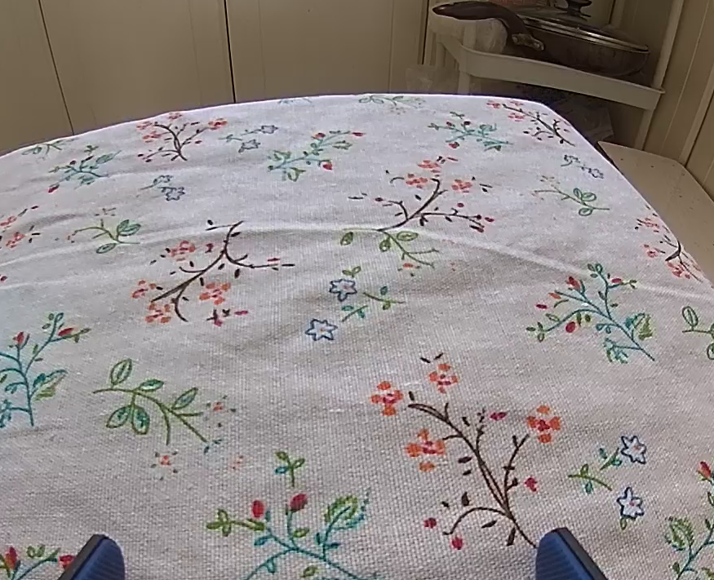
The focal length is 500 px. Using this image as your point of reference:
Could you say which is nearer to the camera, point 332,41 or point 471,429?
point 471,429

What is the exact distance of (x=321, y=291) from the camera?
166 millimetres

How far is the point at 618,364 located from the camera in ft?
0.486

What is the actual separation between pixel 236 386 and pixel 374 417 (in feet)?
0.133

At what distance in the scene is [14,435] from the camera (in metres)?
0.122

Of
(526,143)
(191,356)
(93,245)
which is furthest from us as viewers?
(526,143)

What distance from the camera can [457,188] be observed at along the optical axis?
21.6 cm

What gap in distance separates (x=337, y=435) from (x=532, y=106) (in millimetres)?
254

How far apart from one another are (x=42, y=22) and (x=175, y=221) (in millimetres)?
949

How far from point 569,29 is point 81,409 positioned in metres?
0.774

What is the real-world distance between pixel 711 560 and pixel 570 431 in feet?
0.191

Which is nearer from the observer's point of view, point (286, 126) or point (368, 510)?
point (368, 510)

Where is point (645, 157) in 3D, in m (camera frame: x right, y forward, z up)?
(0.439, 0.671, 0.229)

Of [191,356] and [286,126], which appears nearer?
[191,356]

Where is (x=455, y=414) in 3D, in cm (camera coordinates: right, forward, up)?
(2.7, 13.3, -3.4)

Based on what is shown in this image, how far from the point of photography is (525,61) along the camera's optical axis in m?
0.674

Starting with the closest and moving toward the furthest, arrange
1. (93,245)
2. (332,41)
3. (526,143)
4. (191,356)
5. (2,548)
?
(2,548) → (191,356) → (93,245) → (526,143) → (332,41)

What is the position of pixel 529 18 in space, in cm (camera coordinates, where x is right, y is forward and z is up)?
(25.6, 65.2, 42.6)

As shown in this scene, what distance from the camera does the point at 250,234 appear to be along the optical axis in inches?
7.43

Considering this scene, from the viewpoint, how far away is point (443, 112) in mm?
274

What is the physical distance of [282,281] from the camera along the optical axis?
170 millimetres

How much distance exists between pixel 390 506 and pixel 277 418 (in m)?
0.039

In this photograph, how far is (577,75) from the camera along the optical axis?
2.229ft
